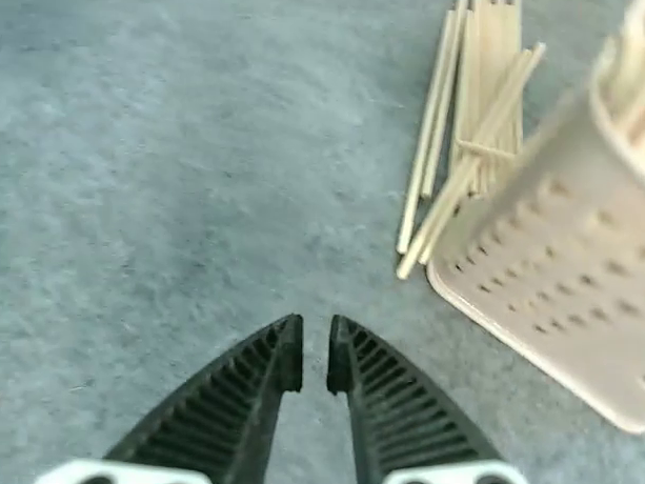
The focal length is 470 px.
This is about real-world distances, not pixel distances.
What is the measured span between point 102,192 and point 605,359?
0.265m

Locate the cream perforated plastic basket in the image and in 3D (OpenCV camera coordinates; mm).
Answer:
(559,270), at (89, 11, 177)

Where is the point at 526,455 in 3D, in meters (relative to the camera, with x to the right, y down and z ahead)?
(0.101, 0.106, 0.235)

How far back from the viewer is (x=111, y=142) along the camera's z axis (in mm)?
279

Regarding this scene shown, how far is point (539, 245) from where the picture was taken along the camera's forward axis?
0.174 metres

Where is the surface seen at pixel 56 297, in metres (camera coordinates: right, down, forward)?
(-0.134, 0.028, 0.243)

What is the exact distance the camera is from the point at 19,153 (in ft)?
0.889

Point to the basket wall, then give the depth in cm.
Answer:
(552, 249), 17.0 cm

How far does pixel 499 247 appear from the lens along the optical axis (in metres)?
0.193

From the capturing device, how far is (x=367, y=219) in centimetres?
27.6

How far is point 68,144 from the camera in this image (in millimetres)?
276

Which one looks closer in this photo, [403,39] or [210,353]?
[210,353]

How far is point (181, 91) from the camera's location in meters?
0.298

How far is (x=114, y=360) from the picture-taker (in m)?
0.234

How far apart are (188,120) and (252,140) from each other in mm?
40

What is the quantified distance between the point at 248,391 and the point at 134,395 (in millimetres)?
155

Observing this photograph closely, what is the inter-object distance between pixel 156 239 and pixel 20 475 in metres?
0.123

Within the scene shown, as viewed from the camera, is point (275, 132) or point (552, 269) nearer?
point (552, 269)

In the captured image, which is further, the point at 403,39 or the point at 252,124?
the point at 403,39
